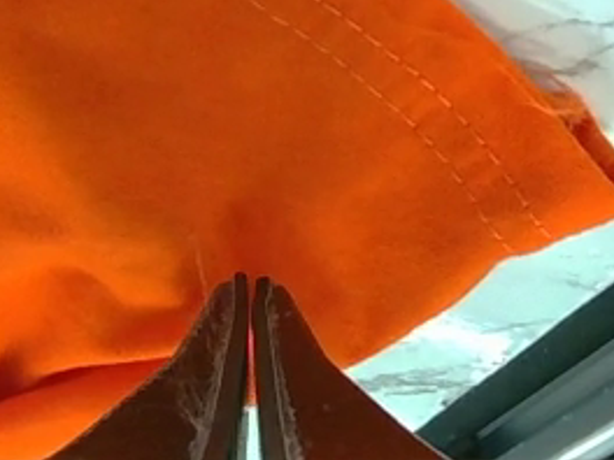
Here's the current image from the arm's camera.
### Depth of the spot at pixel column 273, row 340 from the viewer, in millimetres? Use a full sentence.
The camera is separated from the spot at pixel column 273, row 340 by 115 mm.

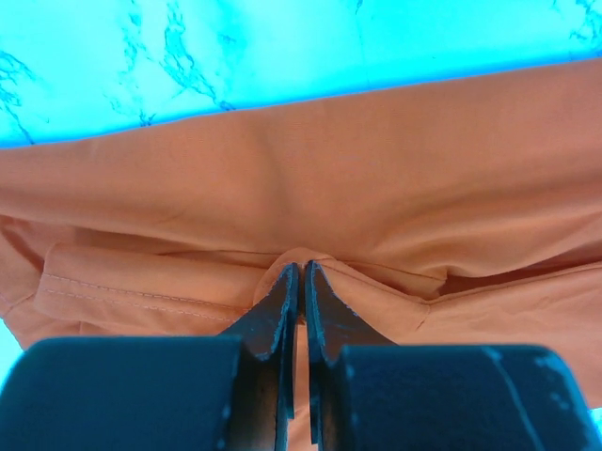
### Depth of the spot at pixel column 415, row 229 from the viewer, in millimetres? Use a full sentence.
The camera is separated from the spot at pixel column 415, row 229 by 171 mm.

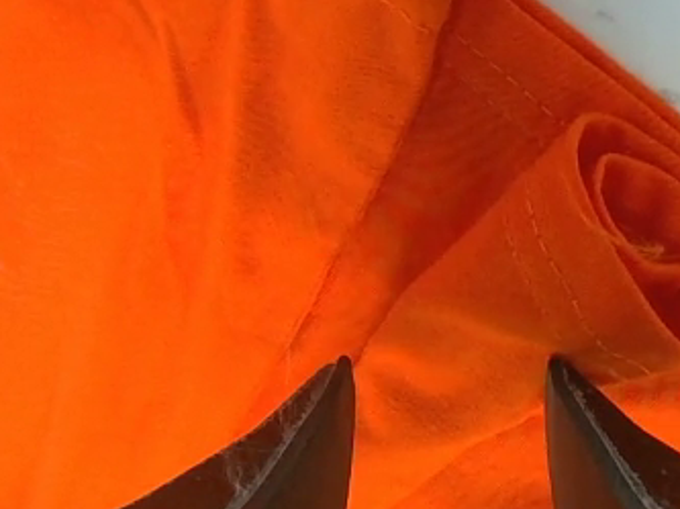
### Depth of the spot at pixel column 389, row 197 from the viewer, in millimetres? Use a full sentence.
The camera is separated from the spot at pixel column 389, row 197 by 154 mm.

